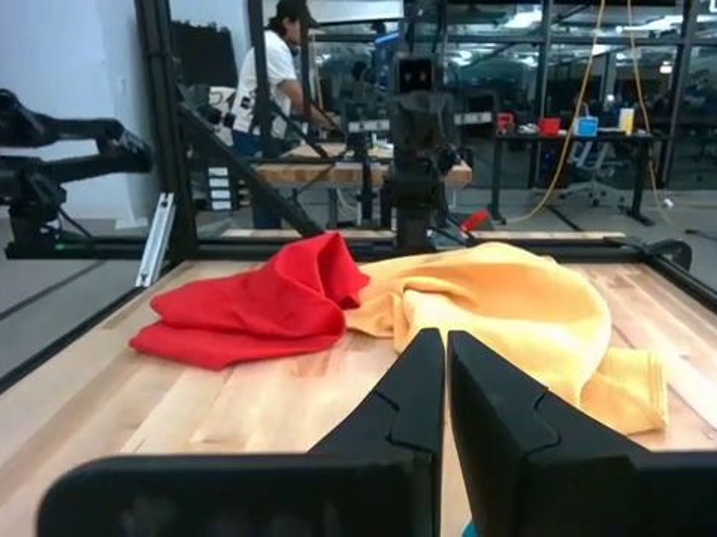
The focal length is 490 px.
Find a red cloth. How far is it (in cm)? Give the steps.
Location: (260, 313)
Edges: (155, 355), (362, 274)
Size in the image = sqrt((362 - 155)^2 + (355 - 274)^2) = 222 px
Real size ≈ 23.9 cm
Distance = focal length * real size / size in the image = 490 * 23.9 / 222 = 52.8 cm
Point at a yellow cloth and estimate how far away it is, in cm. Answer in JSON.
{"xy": [496, 291], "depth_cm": 57.3}
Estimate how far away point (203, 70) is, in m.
3.946
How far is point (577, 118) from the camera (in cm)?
435.1
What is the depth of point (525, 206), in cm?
494.6
